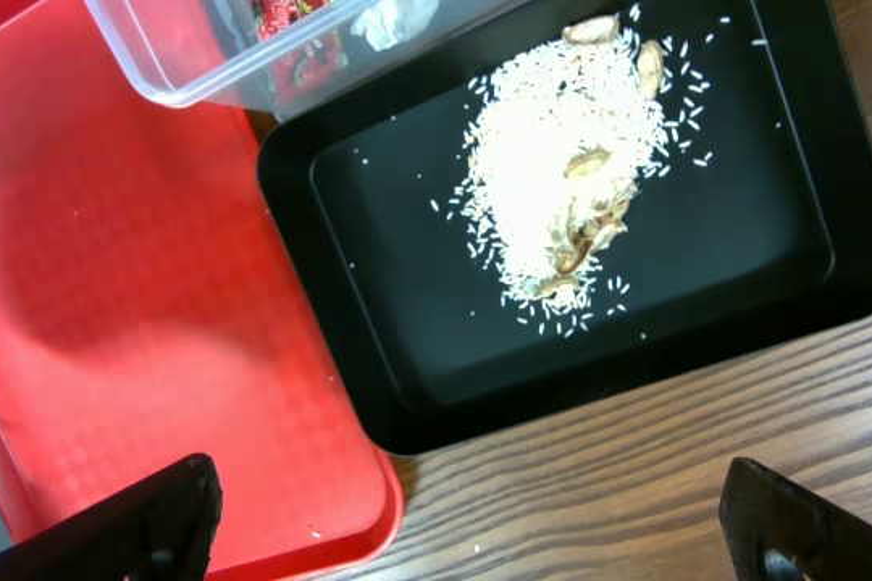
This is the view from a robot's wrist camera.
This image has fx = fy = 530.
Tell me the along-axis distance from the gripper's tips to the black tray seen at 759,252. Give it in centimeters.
roughly 18.1 centimeters
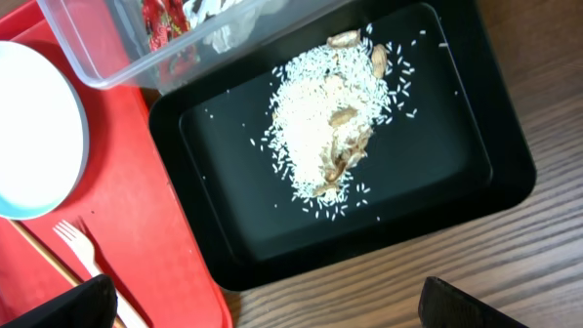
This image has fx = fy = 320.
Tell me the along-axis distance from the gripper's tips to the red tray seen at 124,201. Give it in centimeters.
roughly 22.0 centimeters
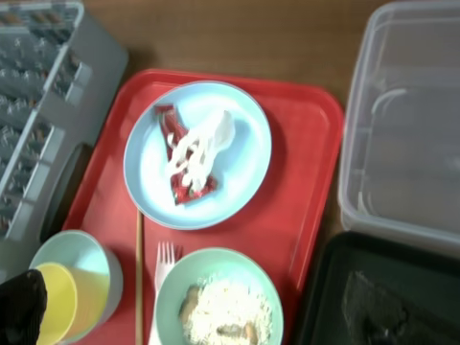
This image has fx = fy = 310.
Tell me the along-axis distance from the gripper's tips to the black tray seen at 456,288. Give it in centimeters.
roughly 12.6 centimeters
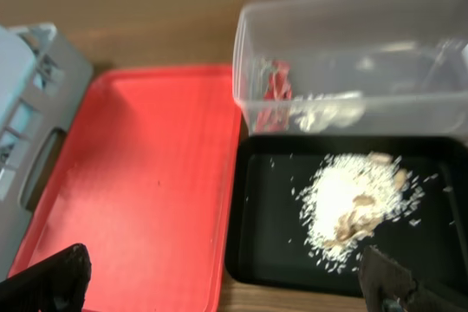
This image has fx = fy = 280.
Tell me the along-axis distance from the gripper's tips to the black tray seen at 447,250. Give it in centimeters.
roughly 16.4 centimeters
